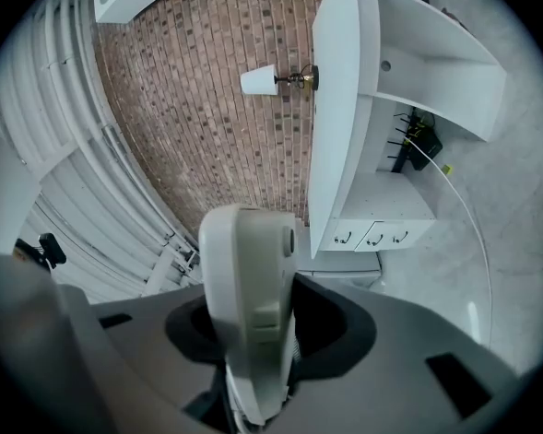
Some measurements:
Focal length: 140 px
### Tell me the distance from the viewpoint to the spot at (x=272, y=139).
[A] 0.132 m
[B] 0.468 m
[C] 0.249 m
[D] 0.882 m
[D] 0.882 m

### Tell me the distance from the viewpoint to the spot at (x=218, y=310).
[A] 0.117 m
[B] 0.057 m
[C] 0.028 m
[B] 0.057 m

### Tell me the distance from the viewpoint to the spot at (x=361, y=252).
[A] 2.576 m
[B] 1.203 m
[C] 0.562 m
[B] 1.203 m

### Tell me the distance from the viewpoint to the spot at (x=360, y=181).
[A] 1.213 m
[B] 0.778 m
[B] 0.778 m

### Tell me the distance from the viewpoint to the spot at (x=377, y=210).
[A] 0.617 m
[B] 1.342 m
[A] 0.617 m

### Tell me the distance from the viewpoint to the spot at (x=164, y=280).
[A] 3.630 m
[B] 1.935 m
[B] 1.935 m

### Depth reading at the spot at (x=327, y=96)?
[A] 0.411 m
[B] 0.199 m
[A] 0.411 m

